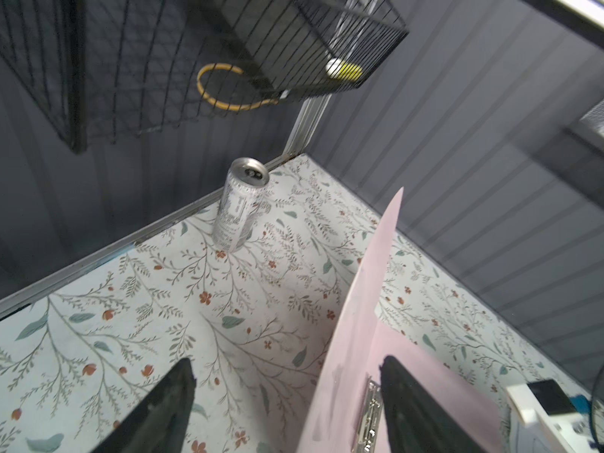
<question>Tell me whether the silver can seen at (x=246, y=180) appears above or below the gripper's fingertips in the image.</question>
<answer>The silver can seen at (x=246, y=180) appears above the gripper's fingertips in the image.</answer>
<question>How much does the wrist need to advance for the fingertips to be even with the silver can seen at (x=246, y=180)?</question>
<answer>About 0.261 meters.</answer>
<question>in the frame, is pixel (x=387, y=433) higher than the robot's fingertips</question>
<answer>No.</answer>
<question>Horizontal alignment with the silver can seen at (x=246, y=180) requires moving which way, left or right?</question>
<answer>Left, judging by the image.</answer>
